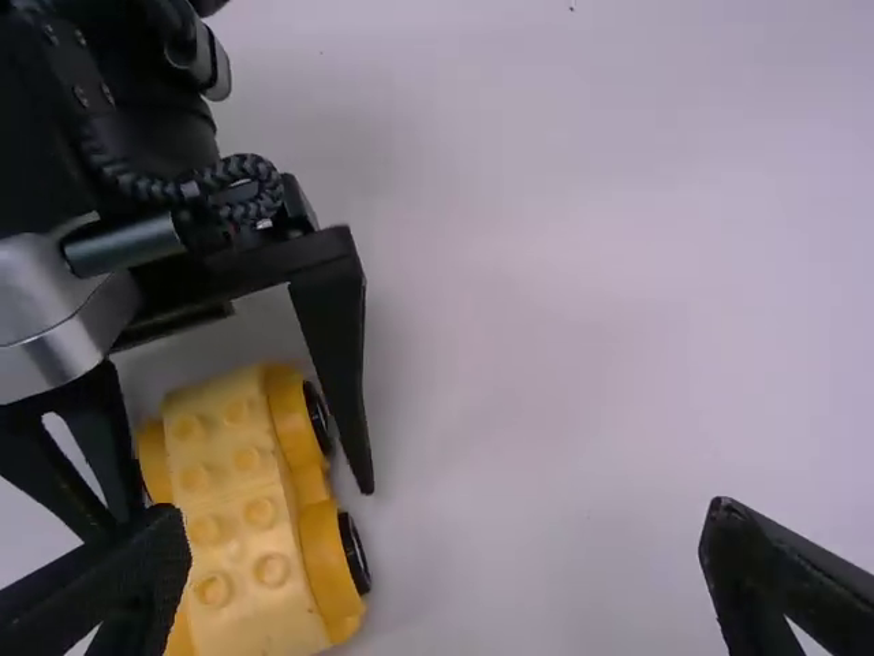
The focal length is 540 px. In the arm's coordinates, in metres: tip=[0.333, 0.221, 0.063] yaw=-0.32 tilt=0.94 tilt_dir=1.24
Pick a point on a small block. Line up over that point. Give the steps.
Small block: pixel (271, 567)
Going straight down, the gripper lands at: (439, 571)
Offset right in the image ≈ -0.047 m
Offset up in the image ≈ -0.001 m
Image right, in the arm's axes = (cos(yaw), sin(yaw)) = (cos(-0.32), sin(-0.32)) = (0.949, -0.315)
Image up, in the arm's axes = (-sin(yaw), cos(yaw)) = (0.315, 0.949)
Move = offset right × image right + offset up × image up = -0.047 × (0.949, -0.315) + (-0.001) × (0.315, 0.949) = (-0.045, 0.014) m
Target = tip + move = (0.333, 0.221) + (-0.045, 0.014) = (0.288, 0.235) m
Distance to move = √((-0.045)² + 0.014²) = 0.047 m
Lined up to begin with (within 0.02 m)? 0.047 ≥ 0.02, so no
